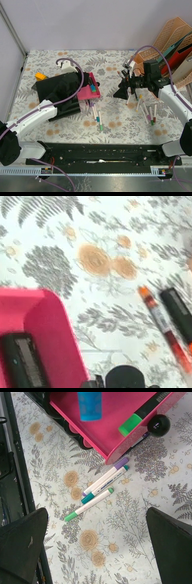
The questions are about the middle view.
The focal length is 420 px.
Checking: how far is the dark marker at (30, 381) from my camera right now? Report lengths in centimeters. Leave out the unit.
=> 25.9
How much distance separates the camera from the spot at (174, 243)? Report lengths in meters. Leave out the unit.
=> 0.574
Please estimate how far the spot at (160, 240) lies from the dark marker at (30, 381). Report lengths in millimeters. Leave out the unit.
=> 349
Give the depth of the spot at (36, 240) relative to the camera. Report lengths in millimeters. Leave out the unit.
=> 466
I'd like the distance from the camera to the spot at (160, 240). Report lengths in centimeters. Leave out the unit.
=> 56.2
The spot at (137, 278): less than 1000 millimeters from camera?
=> Yes
